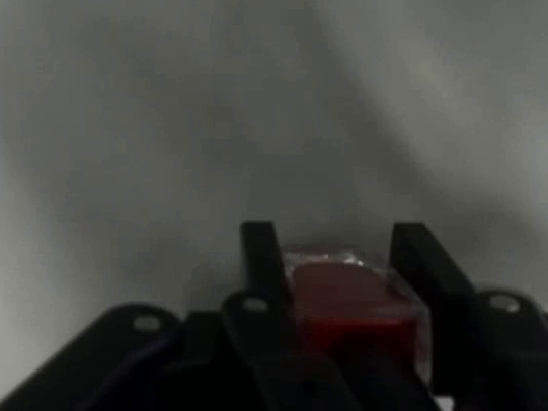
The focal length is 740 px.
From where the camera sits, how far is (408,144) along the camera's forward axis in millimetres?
184

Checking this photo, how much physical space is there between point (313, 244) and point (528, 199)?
5.4 cm

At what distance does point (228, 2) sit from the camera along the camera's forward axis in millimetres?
173

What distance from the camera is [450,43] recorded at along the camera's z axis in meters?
0.18

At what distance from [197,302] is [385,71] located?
73 millimetres

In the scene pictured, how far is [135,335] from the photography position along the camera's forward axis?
0.376 feet

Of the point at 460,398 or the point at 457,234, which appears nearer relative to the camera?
the point at 460,398

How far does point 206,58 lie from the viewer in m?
0.17

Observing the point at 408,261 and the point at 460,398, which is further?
the point at 408,261

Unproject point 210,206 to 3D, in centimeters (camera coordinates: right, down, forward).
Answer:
(-1.6, 0.0, 18.2)

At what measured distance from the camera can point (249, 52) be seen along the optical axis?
6.94 inches

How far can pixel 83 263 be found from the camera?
7.18 inches

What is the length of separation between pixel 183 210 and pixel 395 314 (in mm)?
67

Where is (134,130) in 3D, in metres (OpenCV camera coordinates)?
(-0.034, -0.018, 0.177)

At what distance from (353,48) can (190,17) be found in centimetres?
3.9

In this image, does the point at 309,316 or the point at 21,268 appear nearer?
the point at 309,316

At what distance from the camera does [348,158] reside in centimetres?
18.3

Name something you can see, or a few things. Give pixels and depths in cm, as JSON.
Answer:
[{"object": "small red nail polish bottle", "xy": [354, 310], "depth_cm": 13.5}]
